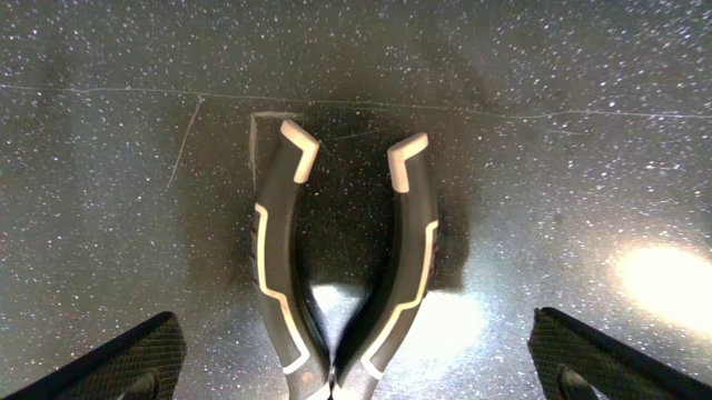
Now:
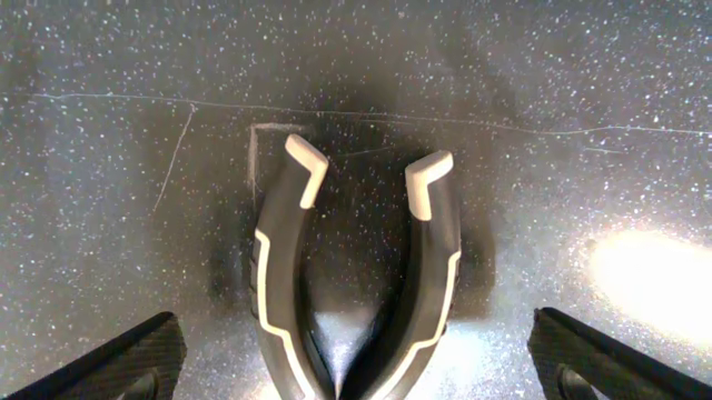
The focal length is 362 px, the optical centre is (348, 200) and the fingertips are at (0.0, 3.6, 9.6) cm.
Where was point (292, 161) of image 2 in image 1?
[286, 142]
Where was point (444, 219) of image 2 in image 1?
[421, 192]
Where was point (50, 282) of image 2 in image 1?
[74, 256]
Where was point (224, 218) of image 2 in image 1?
[227, 197]
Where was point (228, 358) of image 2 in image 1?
[232, 326]
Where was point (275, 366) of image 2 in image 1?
[273, 326]
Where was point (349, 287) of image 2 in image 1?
[341, 259]
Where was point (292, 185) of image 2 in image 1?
[286, 163]
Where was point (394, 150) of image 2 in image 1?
[378, 134]
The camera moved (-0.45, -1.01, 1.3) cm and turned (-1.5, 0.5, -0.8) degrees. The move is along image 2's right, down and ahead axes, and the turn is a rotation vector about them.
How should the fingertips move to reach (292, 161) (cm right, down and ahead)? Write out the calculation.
In image 1: (286, 142)
Lens distortion: small
With the camera's turn undone = (286, 142) rotated by (1.5, -0.5, 0.8) degrees = (283, 131)
Disparity in y = 131 - 161 = -30 px
Pixels from centre = 131 - 200 = -69 px
Depth = (focal length * move down - pixels from centre * move ahead) / disparity = (362 * (-1.01) - (-69) * 1.3) / (-30) = (-365.62 - (-89.7)) / (-30) = -275.92 / (-30) = 9.2 cm
Right of the camera = (x - centre x) * depth / focal length = (292 - 348) * 9.2 / 362 = -1.4 cm
Down from the camera = (y - centre y) * depth / focal length = (161 - 200) * 9.2 / 362 = -1.0 cm
From the fingertips = (right, down, depth) - fingertips = (-1.4, -1.0, 9.2) - (0.0, 3.6, 9.6) = (-1.4, -4.6, -0.4) cm
Would closing now pinch that exact spot? no
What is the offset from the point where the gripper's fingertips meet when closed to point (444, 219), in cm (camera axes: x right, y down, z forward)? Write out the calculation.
In image 1: (421, 192)
Lens distortion: small
With the camera's turn undone = (421, 192) rotated by (1.5, -0.5, 0.8) degrees = (418, 184)
Disparity in y = 184 - 219 = -35 px
Pixels from centre = 184 - 200 = -16 px
Depth = (focal length * move down - pixels from centre * move ahead) / disparity = (362 * (-1.01) - (-16) * 1.3) / (-35) = (-365.62 - (-20.8)) / (-35) = -344.82 / (-35) = 9.9 cm
Right of the camera = (x - centre x) * depth / focal length = (444 - 348) * 9.9 / 362 = 2.6 cm
Down from the camera = (y - centre y) * depth / focal length = (219 - 200) * 9.9 / 362 = 0.5 cm
From the fingertips = (right, down, depth) - fingertips = (2.6, 0.5, 9.9) - (0.0, 3.6, 9.6) = (2.6, -3.1, 0.3) cm
Would closing now pinch that exact spot? no
